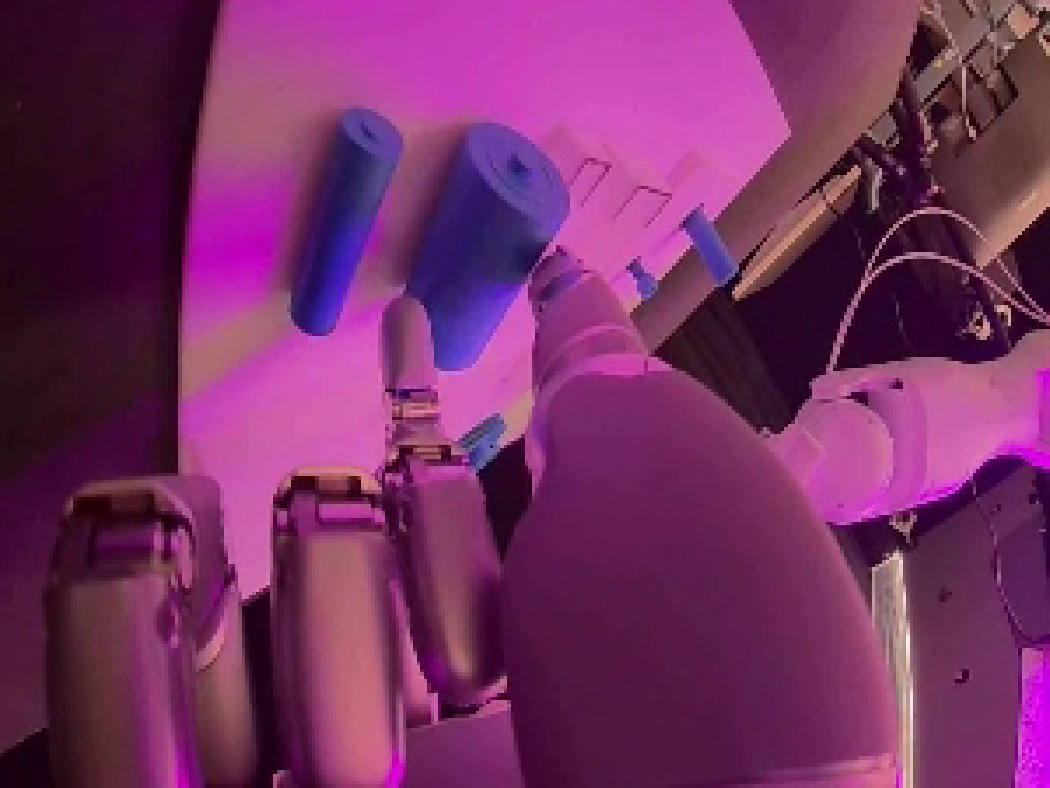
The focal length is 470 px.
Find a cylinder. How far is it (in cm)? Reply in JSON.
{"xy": [484, 239], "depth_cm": 12.2}
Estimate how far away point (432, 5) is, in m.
0.082
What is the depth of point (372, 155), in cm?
8.6
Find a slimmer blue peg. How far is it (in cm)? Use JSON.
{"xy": [341, 218], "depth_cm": 9.5}
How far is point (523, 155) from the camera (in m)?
0.119
